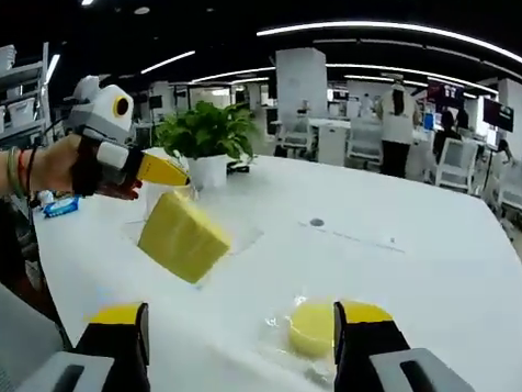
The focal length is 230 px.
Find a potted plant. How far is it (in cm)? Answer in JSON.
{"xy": [206, 133], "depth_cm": 74.4}
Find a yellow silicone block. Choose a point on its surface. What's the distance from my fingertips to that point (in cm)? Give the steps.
Where the fingertips would meet: at (259, 298), depth ≈ 12.8 cm
Yellow silicone block: at (179, 237), depth ≈ 23.1 cm
Forward = object depth − fingertip depth = 23.1 − 12.8 = 10.3 cm
Right of the fingertips ≈ -7.4 cm
Down from the fingertips ≈ -2.1 cm
Distance = √(forward² + right² + down²) = √(10.3² + (-7.4)² + (-2.1)²) = 12.9 cm
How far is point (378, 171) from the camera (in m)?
2.65
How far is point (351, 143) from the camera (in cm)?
282.3
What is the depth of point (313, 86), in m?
4.85
